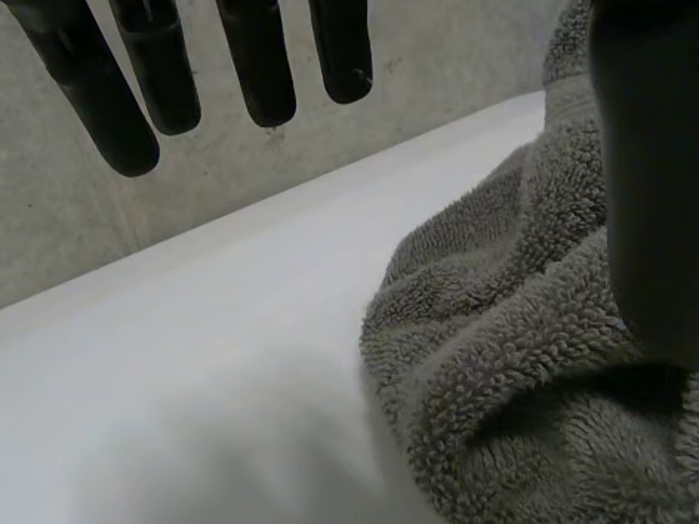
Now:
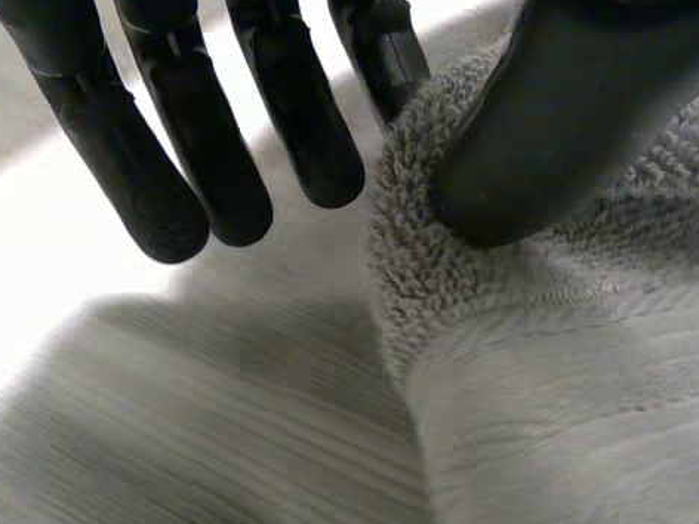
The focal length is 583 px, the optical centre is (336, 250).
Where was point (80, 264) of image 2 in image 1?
[4, 405]
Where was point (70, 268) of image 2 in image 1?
out of view
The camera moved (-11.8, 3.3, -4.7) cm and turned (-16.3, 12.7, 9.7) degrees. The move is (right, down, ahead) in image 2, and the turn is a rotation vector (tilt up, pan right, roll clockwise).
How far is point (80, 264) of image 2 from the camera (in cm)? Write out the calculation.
In image 1: (4, 405)
Lens distortion: small
Without the rotation = (4, 405) rotated by (16.3, -12.7, -9.7) degrees = (-148, 317)
Disparity in x = -148 - 80 = -228 px
Pixels from centre = -148 - 336 = -484 px
Depth = (focal length * move right - pixels from centre * move ahead) / disparity = (583 * (-11.8) - (-484) * (-4.7)) / (-228) = (-6879.4 - 2274.8) / (-228) = -9154.2 / (-228) = 40.2 cm
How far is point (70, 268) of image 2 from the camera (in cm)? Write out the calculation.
In image 1: out of view, so can't triangulate
Estimated depth: about 39.7 cm
